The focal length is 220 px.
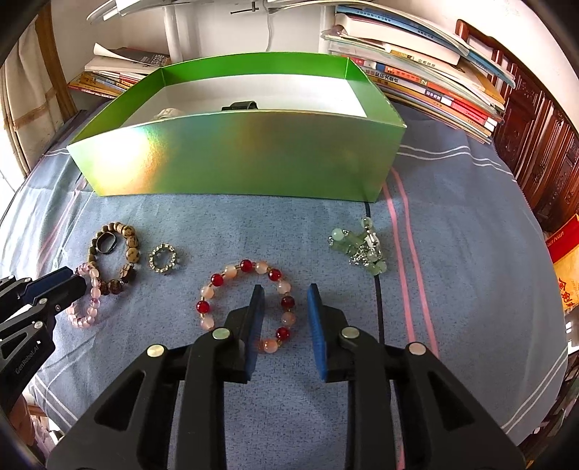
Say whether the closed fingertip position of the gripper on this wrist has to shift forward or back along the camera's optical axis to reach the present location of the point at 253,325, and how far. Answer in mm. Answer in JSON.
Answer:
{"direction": "back", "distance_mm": 45}

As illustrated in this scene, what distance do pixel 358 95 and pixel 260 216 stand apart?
0.559ft

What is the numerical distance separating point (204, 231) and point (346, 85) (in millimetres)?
255

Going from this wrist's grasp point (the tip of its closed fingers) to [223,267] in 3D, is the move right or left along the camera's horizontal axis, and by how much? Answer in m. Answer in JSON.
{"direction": "left", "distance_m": 0.042}

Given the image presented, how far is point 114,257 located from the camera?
140mm

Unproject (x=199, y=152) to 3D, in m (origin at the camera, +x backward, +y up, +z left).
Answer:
(-0.135, 0.055, 0.058)

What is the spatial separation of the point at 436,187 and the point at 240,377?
22.2cm

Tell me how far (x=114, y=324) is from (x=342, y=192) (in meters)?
0.195

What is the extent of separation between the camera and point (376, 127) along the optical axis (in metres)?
0.111

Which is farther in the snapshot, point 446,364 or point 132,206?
point 132,206

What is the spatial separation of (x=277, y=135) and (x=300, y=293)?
9.6 cm

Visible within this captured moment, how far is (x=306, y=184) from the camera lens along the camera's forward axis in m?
0.158

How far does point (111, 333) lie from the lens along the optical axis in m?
0.108

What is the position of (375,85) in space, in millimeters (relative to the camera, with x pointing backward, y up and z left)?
(-149, 128, -77)

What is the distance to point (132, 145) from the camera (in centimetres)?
12.4

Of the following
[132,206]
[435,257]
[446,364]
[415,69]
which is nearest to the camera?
[446,364]

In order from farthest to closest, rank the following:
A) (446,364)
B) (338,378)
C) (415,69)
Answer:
(415,69) > (446,364) > (338,378)

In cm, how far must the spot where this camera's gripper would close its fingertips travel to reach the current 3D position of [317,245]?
4.1

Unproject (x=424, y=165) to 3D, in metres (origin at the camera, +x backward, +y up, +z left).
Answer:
(-0.196, 0.074, -0.147)

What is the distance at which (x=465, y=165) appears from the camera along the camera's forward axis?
0.196m

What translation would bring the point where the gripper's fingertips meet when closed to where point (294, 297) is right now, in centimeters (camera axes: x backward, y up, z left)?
(-0.1, -0.1, -0.4)

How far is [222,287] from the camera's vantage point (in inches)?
5.22

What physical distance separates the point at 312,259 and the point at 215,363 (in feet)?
0.316

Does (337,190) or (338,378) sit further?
(337,190)

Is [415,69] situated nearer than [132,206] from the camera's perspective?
No

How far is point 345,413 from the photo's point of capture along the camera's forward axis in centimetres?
8.9

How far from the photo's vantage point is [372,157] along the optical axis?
13.1 cm
